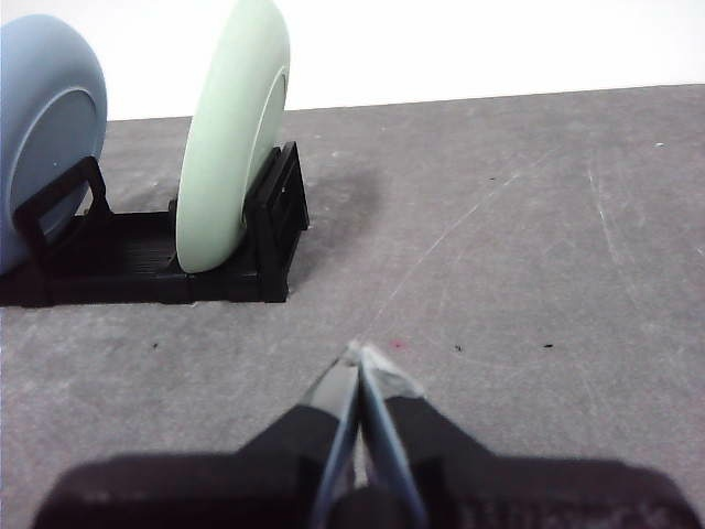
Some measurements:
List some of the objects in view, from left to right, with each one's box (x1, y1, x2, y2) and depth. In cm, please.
- blue plate: [0, 15, 107, 274], 33.4 cm
- green plate: [176, 0, 290, 273], 26.9 cm

